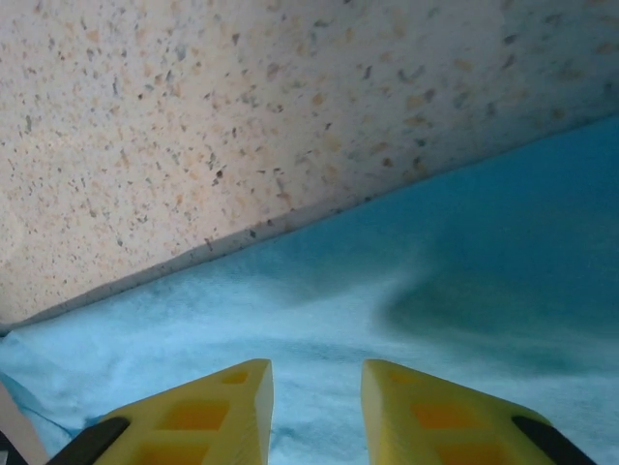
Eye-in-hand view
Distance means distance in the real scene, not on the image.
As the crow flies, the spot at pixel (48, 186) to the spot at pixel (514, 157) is one hundred eighty-six millimetres.
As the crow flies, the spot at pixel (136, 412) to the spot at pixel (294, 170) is sixty-three millimetres.
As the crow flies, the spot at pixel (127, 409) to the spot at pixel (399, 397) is forty-nine millimetres.
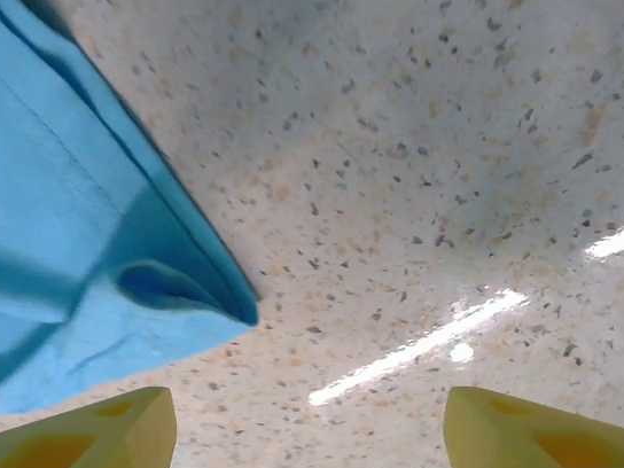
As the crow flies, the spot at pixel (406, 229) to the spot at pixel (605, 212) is forty-six millimetres.
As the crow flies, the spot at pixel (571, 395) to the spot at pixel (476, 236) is fifty-four millimetres.
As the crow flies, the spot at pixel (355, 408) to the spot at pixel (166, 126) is one hundred eight millimetres.
